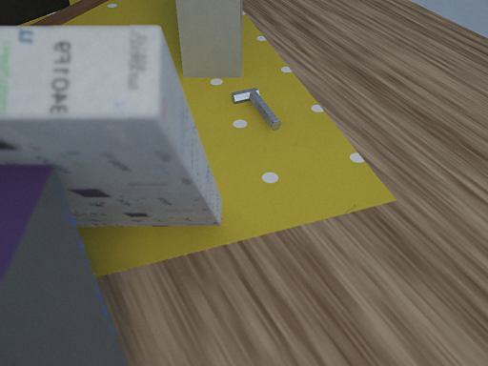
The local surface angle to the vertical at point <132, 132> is 38°.
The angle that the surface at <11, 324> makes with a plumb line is 0°.
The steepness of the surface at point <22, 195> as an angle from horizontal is 0°.
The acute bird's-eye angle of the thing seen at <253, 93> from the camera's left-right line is 68°.
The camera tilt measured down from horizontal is 42°.
